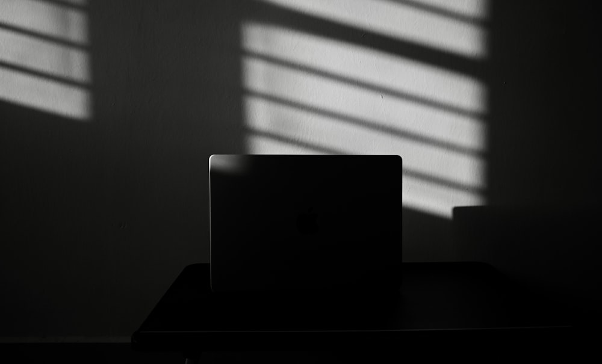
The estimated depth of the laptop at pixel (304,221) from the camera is 125.7 cm.
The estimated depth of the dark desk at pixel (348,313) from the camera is 121.7 cm.
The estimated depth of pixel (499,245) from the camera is 159.4 cm.
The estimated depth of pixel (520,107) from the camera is 157.8 cm.
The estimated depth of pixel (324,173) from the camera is 126.2 cm.
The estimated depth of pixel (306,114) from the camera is 157.3 cm.
